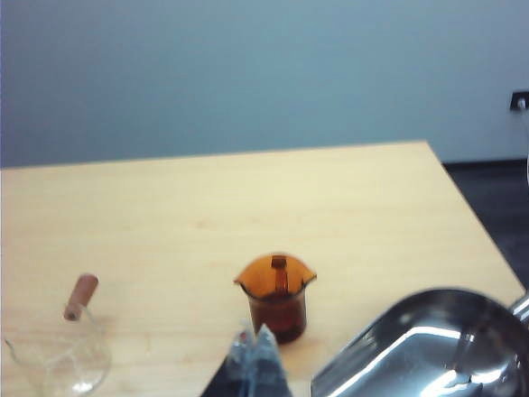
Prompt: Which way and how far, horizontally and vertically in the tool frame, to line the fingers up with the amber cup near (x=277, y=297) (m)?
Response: Left by 0.009 m, then down by 0.183 m

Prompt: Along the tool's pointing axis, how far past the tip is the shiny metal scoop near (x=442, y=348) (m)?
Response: 0.149 m

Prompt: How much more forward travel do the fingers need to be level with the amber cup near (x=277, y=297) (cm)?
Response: 17.9 cm

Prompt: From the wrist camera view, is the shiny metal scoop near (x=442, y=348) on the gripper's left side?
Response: No

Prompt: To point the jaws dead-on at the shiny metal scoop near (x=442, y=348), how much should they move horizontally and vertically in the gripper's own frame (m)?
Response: Right by 0.124 m, then down by 0.204 m

